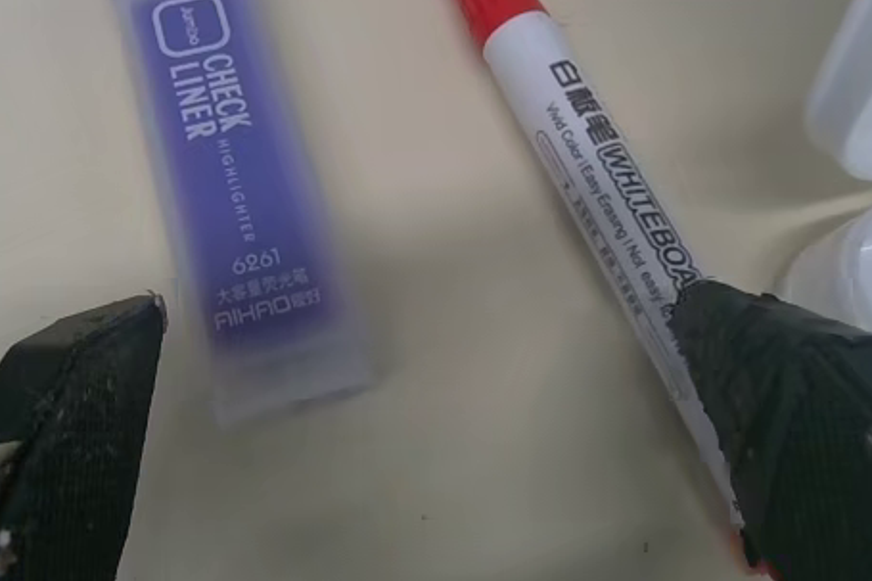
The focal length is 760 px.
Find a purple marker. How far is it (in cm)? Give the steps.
Location: (232, 165)
Edges: (148, 133), (286, 98)
Apparent span = sqrt((286 - 148)^2 + (133 - 98)^2) = 142 px
Physical span ≈ 2.3 cm
Depth = focal length * physical span / apparent span = 760 * 2.3 / 142 = 12.3 cm
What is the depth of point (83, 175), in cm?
13.6
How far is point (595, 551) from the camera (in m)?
0.11
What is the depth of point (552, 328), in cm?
12.5
